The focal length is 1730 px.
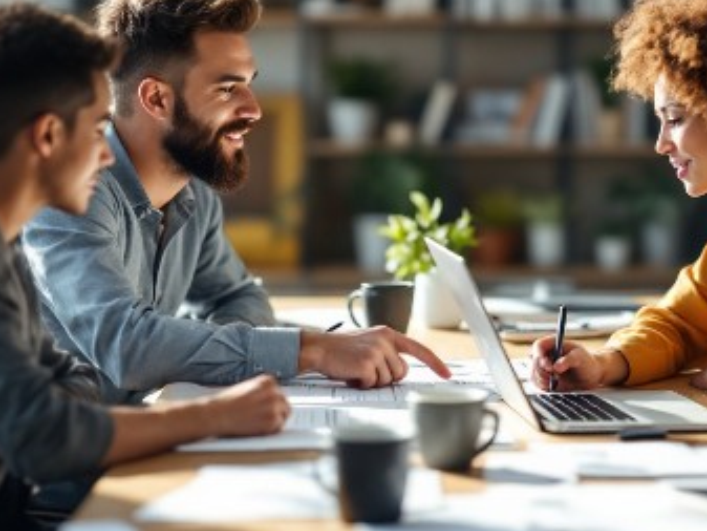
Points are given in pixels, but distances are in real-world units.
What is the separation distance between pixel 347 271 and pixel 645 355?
142 inches

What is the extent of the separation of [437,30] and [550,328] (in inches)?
136

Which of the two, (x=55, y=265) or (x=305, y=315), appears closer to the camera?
(x=55, y=265)

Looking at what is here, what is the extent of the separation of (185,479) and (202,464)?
2.8 inches

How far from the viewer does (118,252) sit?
242 centimetres

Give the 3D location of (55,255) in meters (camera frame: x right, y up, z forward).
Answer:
(-0.40, 0.01, 2.36)

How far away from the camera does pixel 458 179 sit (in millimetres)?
6219

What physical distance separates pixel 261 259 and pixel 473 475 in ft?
14.3

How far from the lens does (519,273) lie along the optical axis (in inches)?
234

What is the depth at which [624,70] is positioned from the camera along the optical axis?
2.52 m

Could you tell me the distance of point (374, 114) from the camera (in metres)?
6.02

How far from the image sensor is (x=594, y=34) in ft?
20.2

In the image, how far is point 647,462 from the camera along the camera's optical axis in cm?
178

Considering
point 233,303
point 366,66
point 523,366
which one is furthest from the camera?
point 366,66

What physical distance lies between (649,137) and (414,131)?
815 millimetres

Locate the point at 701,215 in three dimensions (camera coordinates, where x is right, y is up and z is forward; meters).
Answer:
(1.21, 0.17, 6.00)

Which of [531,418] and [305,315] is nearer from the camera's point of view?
[531,418]

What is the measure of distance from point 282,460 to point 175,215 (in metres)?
1.02

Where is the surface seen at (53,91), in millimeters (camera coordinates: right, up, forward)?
(-322, 187, 1862)

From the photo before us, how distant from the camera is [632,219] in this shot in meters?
6.00

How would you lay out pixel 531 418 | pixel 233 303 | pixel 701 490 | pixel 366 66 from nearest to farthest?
pixel 701 490
pixel 531 418
pixel 233 303
pixel 366 66

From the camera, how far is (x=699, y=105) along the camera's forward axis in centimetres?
234

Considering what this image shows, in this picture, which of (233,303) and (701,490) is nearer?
(701,490)
